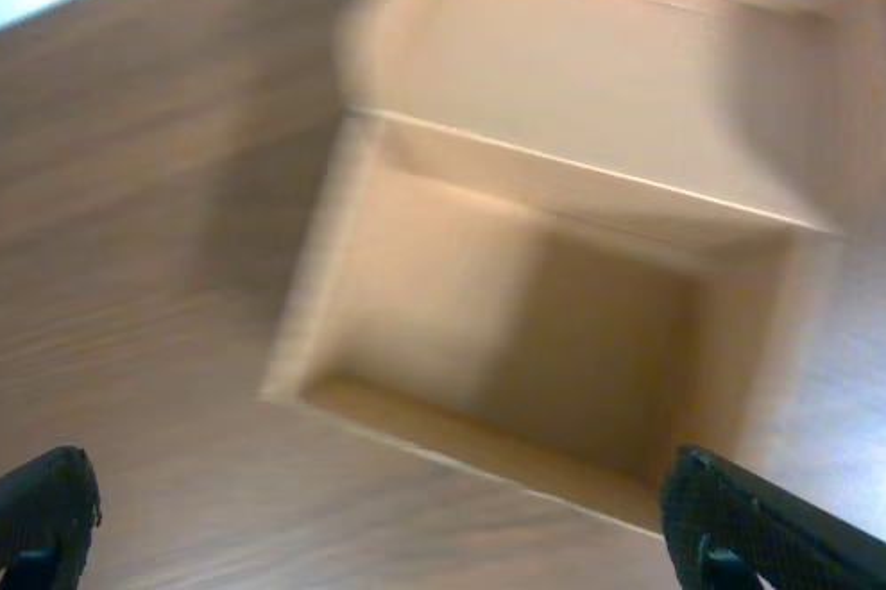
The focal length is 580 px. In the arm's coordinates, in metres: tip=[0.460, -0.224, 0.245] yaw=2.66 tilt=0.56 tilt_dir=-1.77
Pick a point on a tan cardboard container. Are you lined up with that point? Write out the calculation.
Tan cardboard container: pixel (561, 274)
Where the gripper would land: (458, 361)
Error right in the image ~ 0.058 m
Error up in the image ~ 0.051 m
Image right, in the arm's axes = (cos(yaw), sin(yaw)) = (cos(2.66), sin(2.66)) = (-0.886, 0.463)
Image up, in the arm's axes = (-sin(yaw), cos(yaw)) = (-0.463, -0.886)
Move = error right * image right + error up * image up = 0.058 * (-0.886, 0.463) + 0.051 * (-0.463, -0.886) = (-0.075, -0.018) m
New position = tip + move = (0.460, -0.224) + (-0.075, -0.018) = (0.385, -0.242) m
Length of the move = sqrt((-0.075)**2 + (-0.018)**2) = 0.077 m
Lined up (within 0.02 m)? 0.077 >= 0.02, so no
